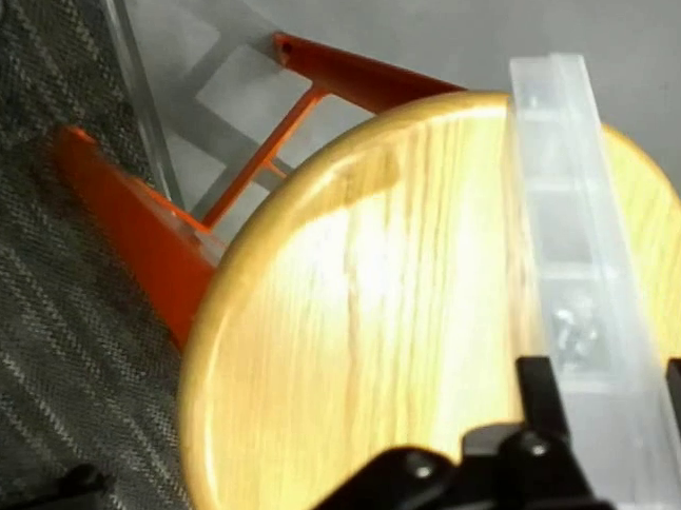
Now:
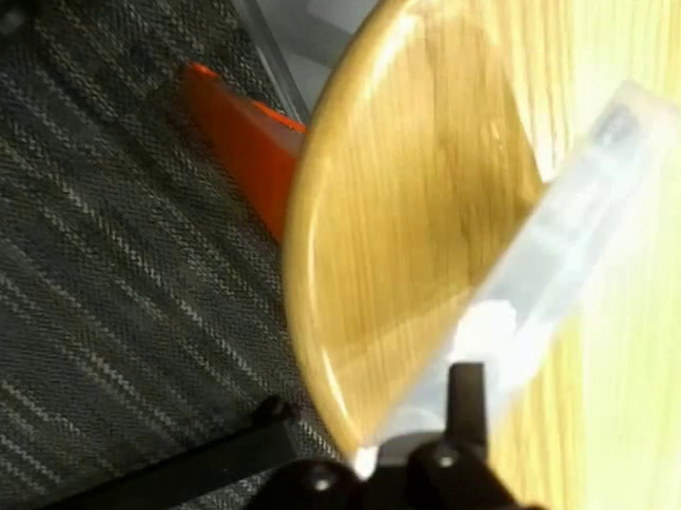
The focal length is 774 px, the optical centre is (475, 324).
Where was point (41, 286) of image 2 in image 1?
out of view
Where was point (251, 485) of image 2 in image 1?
out of view
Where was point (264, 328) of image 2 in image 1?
[90, 393]
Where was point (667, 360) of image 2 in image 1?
hidden
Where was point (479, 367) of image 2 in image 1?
moved
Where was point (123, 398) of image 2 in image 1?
out of view
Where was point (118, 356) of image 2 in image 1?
out of view
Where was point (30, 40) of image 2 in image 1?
out of view
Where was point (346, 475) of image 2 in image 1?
on the gripper
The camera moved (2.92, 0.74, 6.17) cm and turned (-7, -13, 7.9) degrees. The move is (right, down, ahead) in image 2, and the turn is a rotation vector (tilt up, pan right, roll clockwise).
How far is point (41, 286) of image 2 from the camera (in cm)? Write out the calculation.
Same point in image 1: out of view, so can't triangulate
Depth ≈ 87.7 cm
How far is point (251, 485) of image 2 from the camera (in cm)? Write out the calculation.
Same point in image 1: out of view, so can't triangulate
Depth ≈ 103.2 cm
